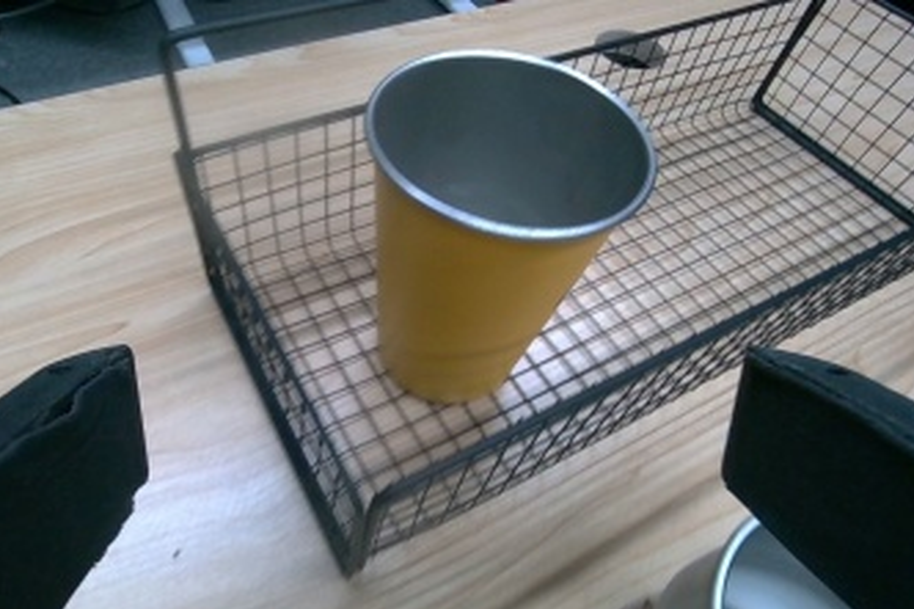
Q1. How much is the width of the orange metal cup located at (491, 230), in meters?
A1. That'd be about 0.070 m.

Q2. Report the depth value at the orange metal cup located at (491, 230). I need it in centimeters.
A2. I'd say 15.0 cm.

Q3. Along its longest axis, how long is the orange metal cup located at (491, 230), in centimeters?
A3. About 10.0 cm, I think.

